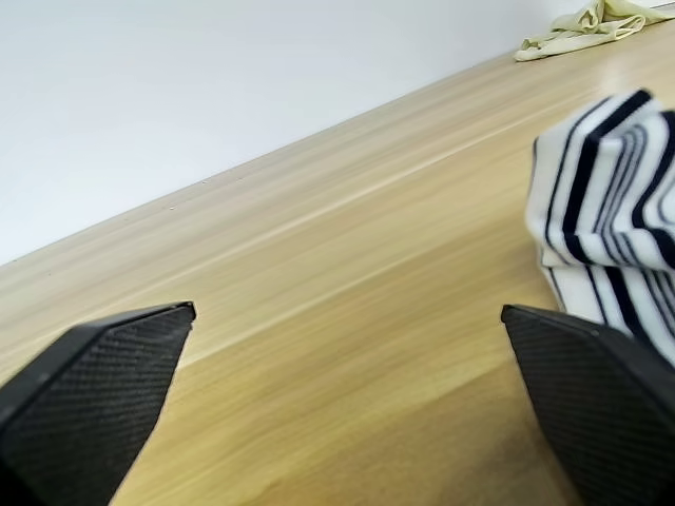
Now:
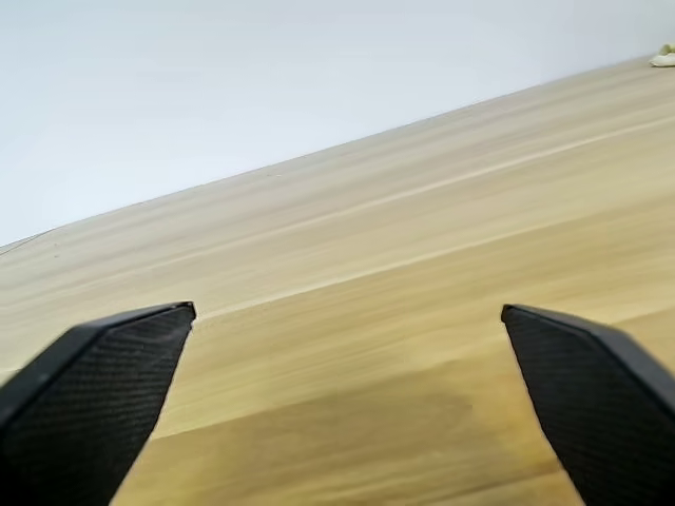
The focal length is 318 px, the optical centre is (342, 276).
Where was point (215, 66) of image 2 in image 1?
[97, 106]
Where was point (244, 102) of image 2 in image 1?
[137, 139]
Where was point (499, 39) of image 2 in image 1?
[388, 55]
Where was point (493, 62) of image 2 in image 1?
[386, 77]
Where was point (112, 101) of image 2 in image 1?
out of view
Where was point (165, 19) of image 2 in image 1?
[32, 64]
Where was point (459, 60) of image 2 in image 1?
[354, 78]
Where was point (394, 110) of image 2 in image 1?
[301, 131]
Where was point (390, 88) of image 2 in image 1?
[292, 110]
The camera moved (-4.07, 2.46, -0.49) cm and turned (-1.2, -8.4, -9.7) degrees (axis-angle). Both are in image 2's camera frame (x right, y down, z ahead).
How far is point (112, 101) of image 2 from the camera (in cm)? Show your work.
Match in image 1: out of view, so can't triangulate
Depth by eye ≈ 55.1 cm
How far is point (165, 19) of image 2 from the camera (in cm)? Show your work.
Match in image 1: (32, 64)
Lens distortion: too large to triangulate
Depth by eye ≈ 50.6 cm
